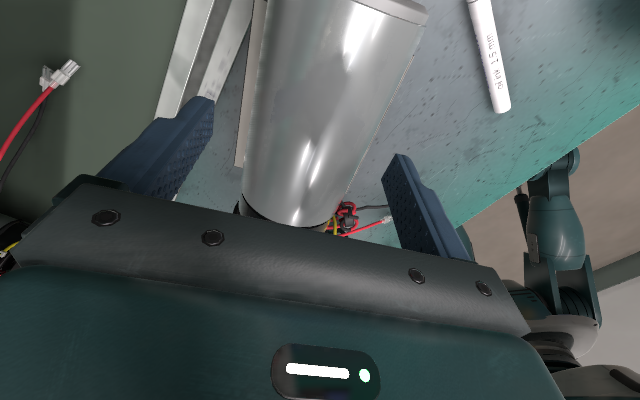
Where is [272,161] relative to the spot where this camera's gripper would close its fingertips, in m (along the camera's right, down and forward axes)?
(-0.020, 0.009, 0.005)

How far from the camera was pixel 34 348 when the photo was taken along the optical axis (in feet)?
0.118

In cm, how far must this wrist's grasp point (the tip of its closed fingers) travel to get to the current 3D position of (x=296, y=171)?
1.7

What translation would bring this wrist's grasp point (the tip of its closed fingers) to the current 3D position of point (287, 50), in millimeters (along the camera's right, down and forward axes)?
(-7, -35, -30)

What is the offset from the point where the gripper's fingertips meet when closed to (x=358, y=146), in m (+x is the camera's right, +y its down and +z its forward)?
(0.029, 0.001, 0.003)

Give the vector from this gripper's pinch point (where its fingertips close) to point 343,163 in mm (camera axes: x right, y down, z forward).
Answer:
(21, 10, 6)

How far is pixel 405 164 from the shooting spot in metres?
0.146

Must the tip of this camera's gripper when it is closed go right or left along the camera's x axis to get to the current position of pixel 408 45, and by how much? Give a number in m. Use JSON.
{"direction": "right", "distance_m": 0.047}

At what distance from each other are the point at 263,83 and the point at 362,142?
0.202ft

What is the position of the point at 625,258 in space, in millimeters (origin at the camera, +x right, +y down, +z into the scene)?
(1886, 361, 1654)

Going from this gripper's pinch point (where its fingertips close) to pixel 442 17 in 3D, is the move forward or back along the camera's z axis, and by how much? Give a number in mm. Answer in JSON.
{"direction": "forward", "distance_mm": 45}

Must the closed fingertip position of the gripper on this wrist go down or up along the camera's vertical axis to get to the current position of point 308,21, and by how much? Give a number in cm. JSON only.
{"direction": "up", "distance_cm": 4.1}

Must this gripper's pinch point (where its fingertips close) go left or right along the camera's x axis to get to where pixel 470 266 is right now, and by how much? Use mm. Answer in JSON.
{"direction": "right", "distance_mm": 51}

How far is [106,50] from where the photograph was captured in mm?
209

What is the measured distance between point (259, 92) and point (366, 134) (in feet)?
0.204

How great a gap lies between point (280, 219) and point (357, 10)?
0.121 meters

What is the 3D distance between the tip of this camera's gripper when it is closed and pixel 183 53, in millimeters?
140

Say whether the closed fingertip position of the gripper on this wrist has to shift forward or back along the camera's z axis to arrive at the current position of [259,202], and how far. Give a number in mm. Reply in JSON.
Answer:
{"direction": "forward", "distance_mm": 27}

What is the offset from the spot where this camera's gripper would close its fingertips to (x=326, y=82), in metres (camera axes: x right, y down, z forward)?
(0.010, -0.022, -0.029)

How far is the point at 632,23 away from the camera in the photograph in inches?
7.75
